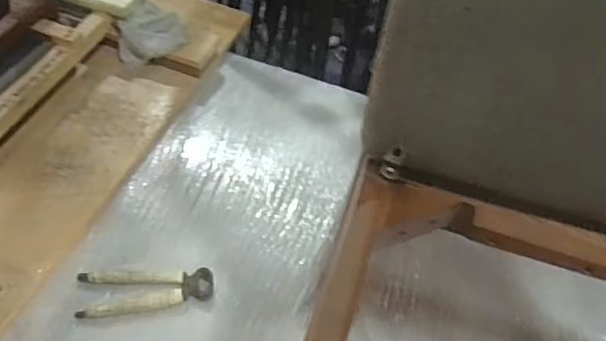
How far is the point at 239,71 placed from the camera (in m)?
1.168

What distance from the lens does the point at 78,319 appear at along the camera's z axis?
30.73 inches

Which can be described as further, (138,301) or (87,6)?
(87,6)

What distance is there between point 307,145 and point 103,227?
1.267 feet

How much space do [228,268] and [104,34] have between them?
0.543 meters

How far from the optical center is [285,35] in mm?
1553

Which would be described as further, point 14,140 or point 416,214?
point 14,140

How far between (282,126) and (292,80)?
127 mm

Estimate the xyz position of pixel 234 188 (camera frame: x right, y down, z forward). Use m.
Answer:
(-0.118, 0.031, 0.969)

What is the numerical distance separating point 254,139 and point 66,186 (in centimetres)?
33.8

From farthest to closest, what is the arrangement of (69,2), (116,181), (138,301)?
(69,2)
(116,181)
(138,301)

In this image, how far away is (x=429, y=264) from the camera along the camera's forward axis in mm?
882

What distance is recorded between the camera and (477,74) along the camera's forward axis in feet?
1.324

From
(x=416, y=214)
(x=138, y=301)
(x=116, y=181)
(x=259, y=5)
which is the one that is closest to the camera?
(x=416, y=214)

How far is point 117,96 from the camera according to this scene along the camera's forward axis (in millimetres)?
1058

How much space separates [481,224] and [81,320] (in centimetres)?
57.6

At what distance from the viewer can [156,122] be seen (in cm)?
104.0

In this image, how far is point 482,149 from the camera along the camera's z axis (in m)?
0.450

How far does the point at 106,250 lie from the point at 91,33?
0.448 meters

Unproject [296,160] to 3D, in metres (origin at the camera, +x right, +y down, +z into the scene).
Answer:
(-0.012, -0.017, 1.022)

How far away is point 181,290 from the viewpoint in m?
0.828

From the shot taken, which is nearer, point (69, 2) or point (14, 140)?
point (14, 140)

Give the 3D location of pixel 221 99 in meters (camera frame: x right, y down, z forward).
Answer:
(-0.160, -0.139, 1.112)
